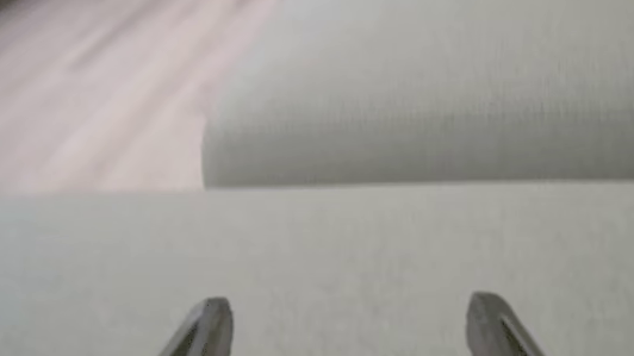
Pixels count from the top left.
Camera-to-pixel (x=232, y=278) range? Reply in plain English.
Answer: About 0.367 metres.
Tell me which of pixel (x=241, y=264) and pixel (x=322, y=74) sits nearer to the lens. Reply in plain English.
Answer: Pixel (x=241, y=264) is closest.
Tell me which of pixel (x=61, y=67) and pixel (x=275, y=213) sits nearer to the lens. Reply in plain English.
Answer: It looks like pixel (x=275, y=213) is nearer.
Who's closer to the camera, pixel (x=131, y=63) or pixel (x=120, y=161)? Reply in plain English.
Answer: It looks like pixel (x=120, y=161) is nearer.
